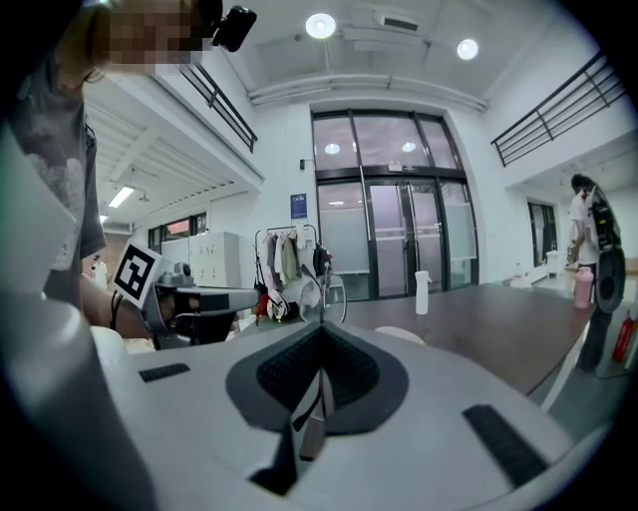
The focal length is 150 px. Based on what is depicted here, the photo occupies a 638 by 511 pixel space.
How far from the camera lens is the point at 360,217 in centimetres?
269.2

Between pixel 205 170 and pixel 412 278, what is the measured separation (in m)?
4.193

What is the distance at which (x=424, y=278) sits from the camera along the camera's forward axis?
0.591 meters

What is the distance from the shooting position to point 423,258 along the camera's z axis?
8.227ft

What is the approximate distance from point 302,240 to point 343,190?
1.316 meters

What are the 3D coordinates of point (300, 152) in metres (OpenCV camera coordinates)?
(-0.376, -1.848, 2.522)

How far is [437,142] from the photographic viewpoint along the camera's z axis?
2415 millimetres

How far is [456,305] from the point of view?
0.559 meters

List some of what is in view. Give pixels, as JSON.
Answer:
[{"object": "glasses", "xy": [322, 298]}, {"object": "case", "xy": [401, 335]}]

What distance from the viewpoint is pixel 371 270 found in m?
2.647

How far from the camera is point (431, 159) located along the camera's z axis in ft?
7.935

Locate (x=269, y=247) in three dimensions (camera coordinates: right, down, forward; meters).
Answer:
(-0.748, -0.050, 2.139)

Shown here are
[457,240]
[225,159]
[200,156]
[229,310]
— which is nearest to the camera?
[229,310]

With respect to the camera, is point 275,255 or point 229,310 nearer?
point 229,310

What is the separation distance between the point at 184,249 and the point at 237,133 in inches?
125.17

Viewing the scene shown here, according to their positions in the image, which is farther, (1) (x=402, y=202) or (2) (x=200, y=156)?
(1) (x=402, y=202)

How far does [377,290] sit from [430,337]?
239.9 centimetres

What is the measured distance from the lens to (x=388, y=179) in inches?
102.22
